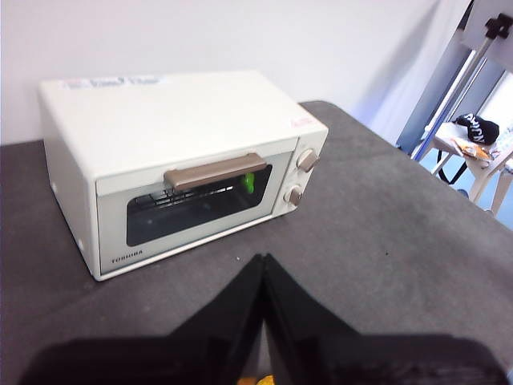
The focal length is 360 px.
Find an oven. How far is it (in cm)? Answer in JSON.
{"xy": [185, 153], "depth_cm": 43.0}
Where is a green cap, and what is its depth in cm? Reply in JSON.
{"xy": [251, 182], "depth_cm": 55.8}
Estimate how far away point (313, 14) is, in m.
0.920
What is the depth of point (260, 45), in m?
0.884
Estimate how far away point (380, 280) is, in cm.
63.1
